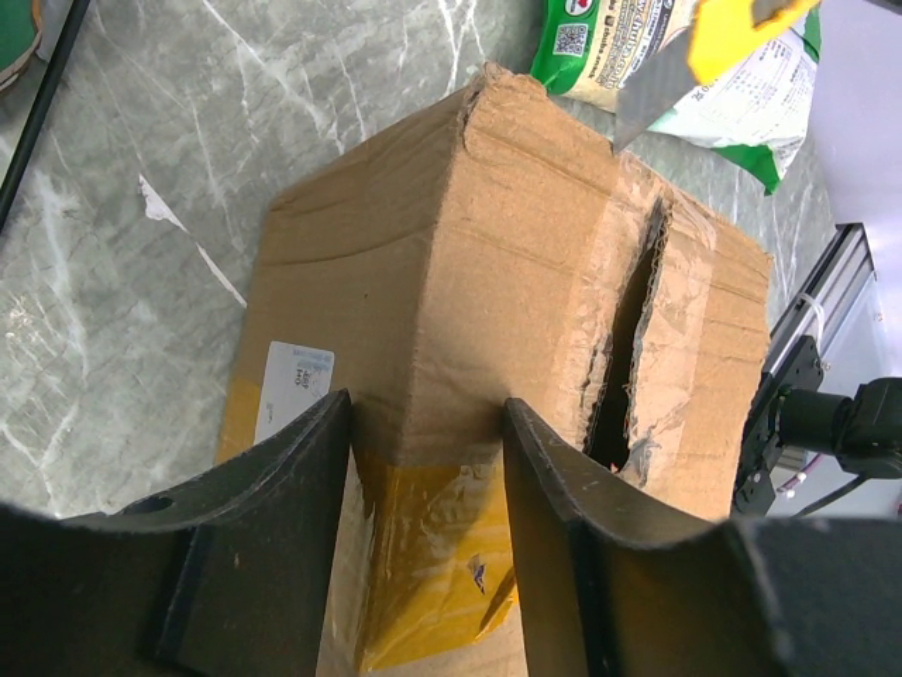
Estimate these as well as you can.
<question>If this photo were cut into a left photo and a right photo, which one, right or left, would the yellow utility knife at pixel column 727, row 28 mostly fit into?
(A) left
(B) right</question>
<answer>(B) right</answer>
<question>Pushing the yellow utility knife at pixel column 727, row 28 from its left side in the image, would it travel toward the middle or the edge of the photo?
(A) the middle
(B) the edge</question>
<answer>(B) the edge</answer>
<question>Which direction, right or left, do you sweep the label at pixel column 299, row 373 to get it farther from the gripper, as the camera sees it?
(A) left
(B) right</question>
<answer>(A) left</answer>
